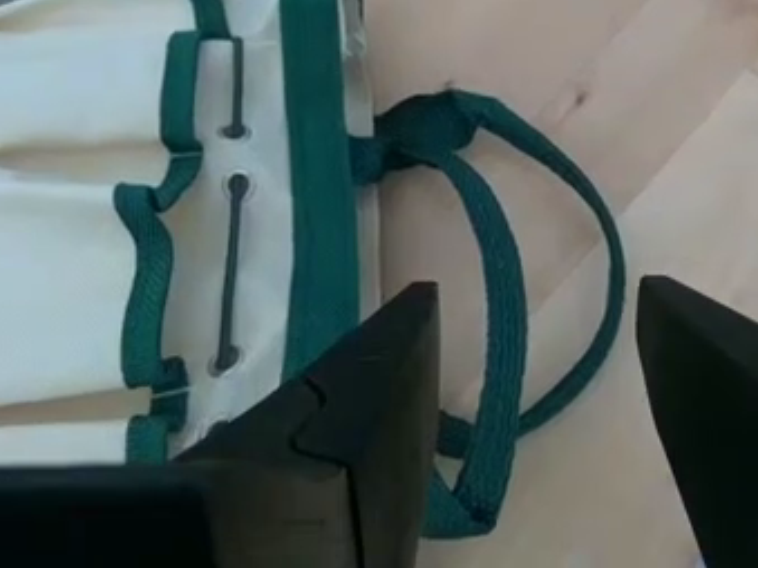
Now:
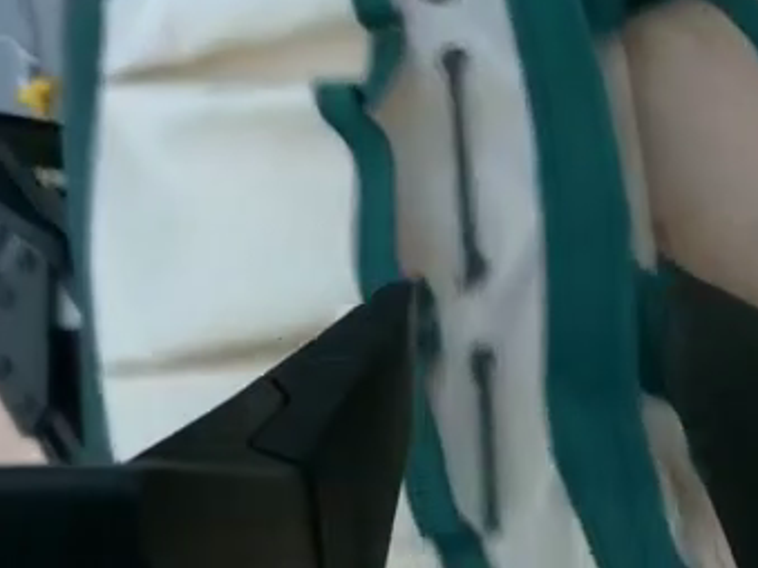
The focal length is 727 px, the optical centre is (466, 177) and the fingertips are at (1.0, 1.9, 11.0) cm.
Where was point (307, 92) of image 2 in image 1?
[107, 192]
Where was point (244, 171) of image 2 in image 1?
[34, 248]
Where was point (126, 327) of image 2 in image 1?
out of view
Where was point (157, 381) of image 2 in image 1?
out of view
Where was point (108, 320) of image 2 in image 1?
out of view
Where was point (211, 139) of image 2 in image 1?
[4, 218]
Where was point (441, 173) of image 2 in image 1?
[211, 275]
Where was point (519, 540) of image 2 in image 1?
out of view
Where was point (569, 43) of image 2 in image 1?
[333, 187]
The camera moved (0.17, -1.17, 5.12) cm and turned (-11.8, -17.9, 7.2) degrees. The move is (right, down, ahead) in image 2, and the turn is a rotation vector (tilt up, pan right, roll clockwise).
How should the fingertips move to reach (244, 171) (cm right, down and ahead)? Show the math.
Match in image 1: (34, 248)
Lens distortion: small
Without the rotation = (34, 248) rotated by (11.8, 17.9, -7.2) degrees = (303, 131)
Parallax in x = 303 - 244 = 59 px
Pixels from centre = 303 - 466 = -163 px
Depth = (focal length * move right - pixels from centre * move ahead) / parallax = (727 * 0.17 - (-163) * 5.12) / 59 = (123.59 - (-834.56)) / 59 = 958.15 / 59 = 16.2 cm
Right of the camera = (x - centre x) * depth / focal length = (244 - 466) * 16.2 / 727 = -4.9 cm
Down from the camera = (y - centre y) * depth / focal length = (171 - 177) * 16.2 / 727 = -0.1 cm
From the fingertips = (right, down, depth) - fingertips = (-4.9, -0.1, 16.2) - (1.0, 1.9, 11.0) = (-5.9, -2.0, 5.2) cm
Between the fingers? no
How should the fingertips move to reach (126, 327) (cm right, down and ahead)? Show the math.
Match in image 1: out of view, so can't triangulate
Depth: about 17.4 cm
Right of the camera = (x - centre x) * depth / focal length = (126 - 466) * 17.4 / 727 = -8.1 cm
Down from the camera = (y - centre y) * depth / focal length = (327 - 177) * 17.4 / 727 = 3.6 cm
From the fingertips = (right, down, depth) - fingertips = (-8.1, 3.6, 17.4) - (1.0, 1.9, 11.0) = (-9.1, 1.7, 6.4) cm
Between the fingers? no
